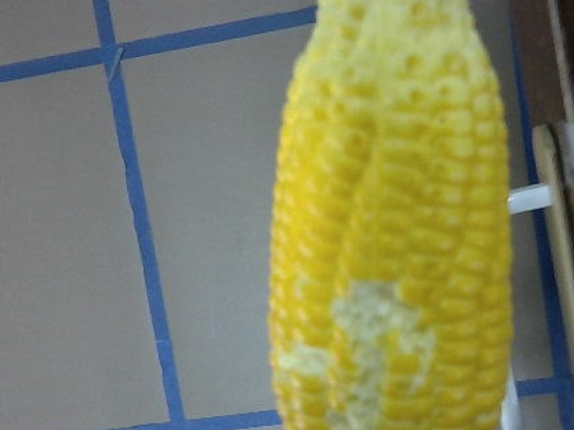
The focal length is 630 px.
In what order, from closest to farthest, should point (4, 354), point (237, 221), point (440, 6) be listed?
point (440, 6), point (237, 221), point (4, 354)

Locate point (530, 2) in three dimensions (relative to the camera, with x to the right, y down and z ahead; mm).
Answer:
(81, -71, 207)

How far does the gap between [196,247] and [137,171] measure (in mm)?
60

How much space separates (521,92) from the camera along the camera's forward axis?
36.0 cm

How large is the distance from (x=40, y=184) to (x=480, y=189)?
366 millimetres

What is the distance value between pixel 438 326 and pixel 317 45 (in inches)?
2.02

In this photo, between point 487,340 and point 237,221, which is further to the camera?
point 237,221

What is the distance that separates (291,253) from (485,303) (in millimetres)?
35

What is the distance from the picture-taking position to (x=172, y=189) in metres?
0.40

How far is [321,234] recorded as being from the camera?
106mm

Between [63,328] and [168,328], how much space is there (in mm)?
71

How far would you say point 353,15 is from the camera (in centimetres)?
10.2

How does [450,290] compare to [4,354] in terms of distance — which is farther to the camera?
[4,354]

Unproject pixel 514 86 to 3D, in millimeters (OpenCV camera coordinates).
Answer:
(132, -75, 361)

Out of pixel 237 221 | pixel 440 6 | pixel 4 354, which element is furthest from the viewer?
pixel 4 354

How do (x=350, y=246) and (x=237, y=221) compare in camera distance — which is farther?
(x=237, y=221)

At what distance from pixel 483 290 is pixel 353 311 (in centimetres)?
2.2

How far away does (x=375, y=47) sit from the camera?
0.329 feet

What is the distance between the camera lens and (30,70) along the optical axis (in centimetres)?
40.8

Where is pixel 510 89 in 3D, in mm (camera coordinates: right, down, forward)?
(130, -73, 362)

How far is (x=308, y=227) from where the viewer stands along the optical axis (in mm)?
107

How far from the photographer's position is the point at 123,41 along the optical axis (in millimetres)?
396

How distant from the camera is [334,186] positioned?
0.10 metres
